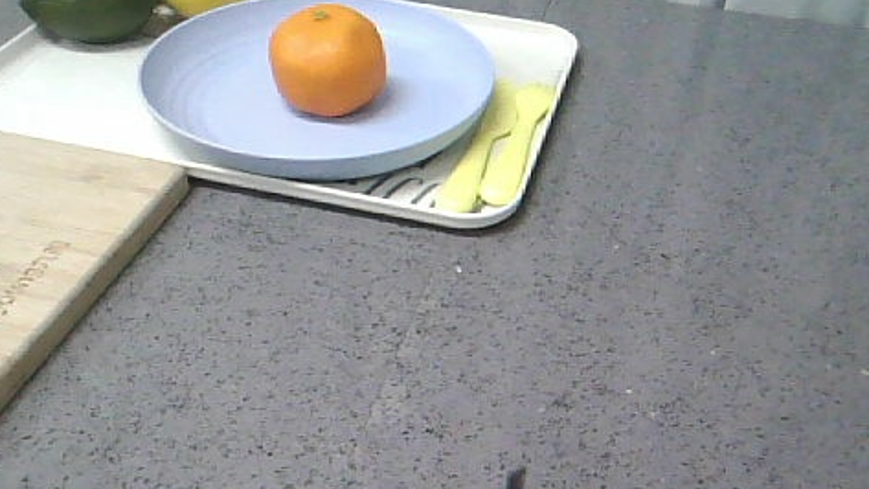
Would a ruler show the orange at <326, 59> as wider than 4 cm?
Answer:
yes
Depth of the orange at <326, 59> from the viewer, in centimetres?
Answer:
54.7 cm
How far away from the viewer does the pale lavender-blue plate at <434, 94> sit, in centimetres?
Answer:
61.2 cm
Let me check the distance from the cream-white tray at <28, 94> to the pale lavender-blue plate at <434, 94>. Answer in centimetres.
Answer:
26.6 cm
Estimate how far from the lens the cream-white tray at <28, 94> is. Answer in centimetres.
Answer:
59.8 cm
